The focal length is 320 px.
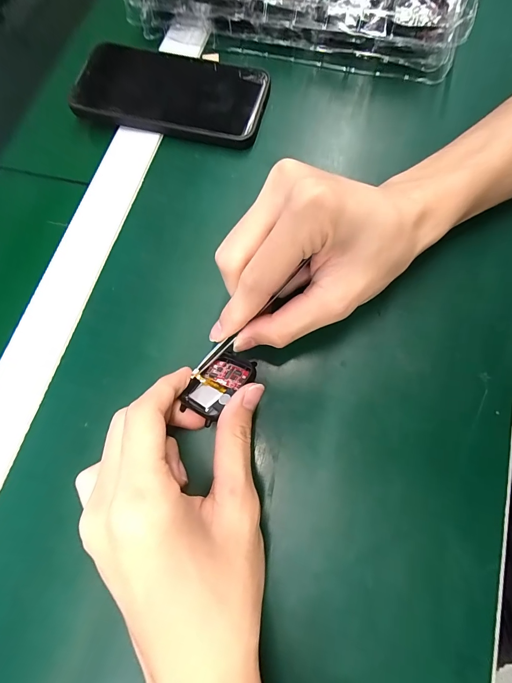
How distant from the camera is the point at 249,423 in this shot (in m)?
0.178

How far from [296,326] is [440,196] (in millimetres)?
114

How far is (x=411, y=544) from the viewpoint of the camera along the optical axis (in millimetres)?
184

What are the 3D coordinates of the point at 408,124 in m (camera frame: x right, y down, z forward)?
(0.128, -0.182, 0.268)

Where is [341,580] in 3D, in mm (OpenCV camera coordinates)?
(48, 134, 180)

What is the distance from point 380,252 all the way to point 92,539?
0.193 meters

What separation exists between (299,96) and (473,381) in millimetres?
278

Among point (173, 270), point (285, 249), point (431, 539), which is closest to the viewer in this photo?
point (285, 249)

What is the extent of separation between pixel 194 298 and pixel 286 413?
0.107 m

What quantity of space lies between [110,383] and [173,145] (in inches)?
8.02

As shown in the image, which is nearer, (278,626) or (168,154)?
(278,626)

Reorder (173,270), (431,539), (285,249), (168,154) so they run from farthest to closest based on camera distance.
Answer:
(168,154), (173,270), (431,539), (285,249)

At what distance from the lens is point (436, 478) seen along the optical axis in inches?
7.64

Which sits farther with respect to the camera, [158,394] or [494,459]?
[494,459]

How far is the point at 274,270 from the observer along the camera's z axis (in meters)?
0.163

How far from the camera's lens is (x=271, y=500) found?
0.192 meters

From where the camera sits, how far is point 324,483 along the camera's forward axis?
0.643ft

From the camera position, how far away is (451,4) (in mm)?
257

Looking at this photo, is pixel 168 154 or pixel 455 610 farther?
pixel 168 154

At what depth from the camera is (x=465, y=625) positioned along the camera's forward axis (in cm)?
17.5

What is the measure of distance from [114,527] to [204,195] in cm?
23.1

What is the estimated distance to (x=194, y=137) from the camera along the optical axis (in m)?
0.265

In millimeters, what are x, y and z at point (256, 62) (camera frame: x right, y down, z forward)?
(1, -259, 298)
